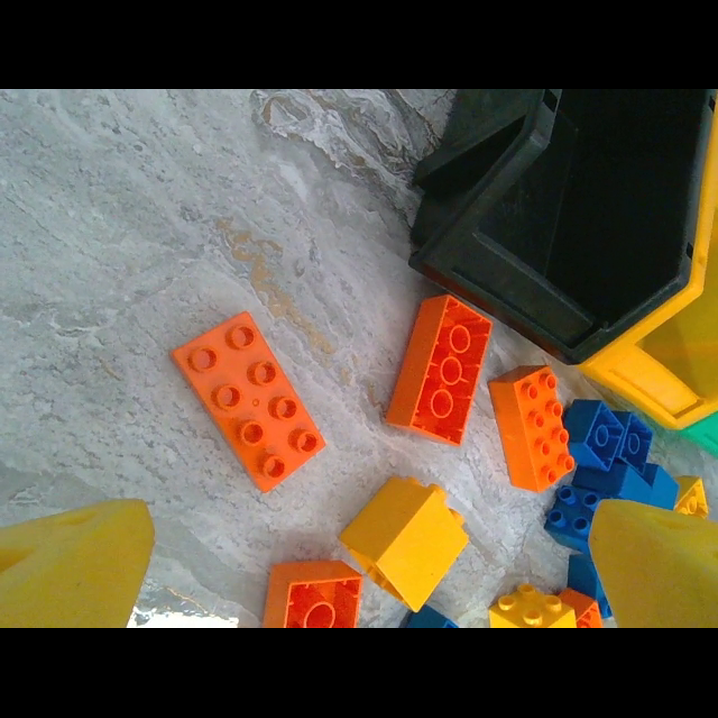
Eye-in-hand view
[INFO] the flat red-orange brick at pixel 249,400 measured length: 6.3 cm
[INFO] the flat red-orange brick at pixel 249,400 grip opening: 3.2 cm
